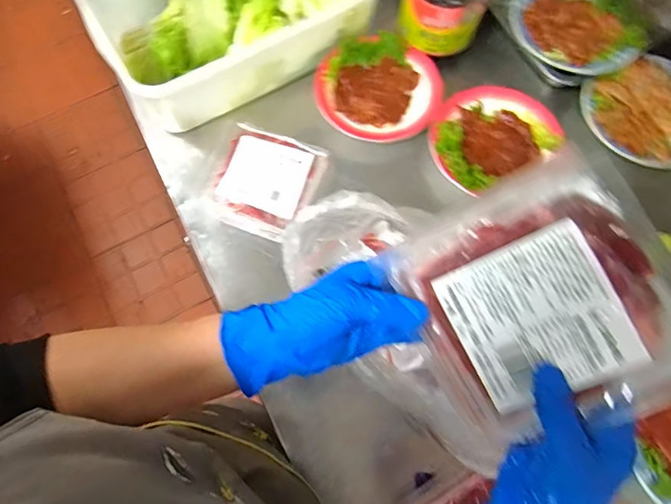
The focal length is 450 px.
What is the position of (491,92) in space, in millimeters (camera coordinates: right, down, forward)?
(211, -217, 623)

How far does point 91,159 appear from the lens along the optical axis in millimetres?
1405

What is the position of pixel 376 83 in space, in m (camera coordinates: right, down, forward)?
(0.056, -0.234, 0.624)

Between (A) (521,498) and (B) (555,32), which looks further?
(B) (555,32)

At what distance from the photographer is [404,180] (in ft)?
2.02

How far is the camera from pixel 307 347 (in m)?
0.31

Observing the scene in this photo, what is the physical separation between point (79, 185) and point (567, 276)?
142.2cm

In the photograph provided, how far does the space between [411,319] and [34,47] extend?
1.79 m

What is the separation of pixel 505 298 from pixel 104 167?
1.39 metres

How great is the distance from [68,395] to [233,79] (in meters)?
0.42

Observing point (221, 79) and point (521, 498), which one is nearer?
point (521, 498)

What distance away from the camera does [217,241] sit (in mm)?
563

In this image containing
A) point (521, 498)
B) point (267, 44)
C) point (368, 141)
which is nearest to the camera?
point (521, 498)

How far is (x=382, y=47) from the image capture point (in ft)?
2.07

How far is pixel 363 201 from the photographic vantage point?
1.375 feet

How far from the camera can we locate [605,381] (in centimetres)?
30.0

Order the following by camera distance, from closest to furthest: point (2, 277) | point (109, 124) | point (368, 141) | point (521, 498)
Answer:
1. point (521, 498)
2. point (368, 141)
3. point (2, 277)
4. point (109, 124)

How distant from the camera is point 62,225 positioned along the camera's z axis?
1.30 m

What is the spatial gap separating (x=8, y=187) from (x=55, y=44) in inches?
22.02

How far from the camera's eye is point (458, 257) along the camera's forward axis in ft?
1.06

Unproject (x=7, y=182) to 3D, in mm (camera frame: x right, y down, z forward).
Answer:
(-1010, -215, 1317)

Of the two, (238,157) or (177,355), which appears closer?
(177,355)

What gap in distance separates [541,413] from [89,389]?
1.001 feet
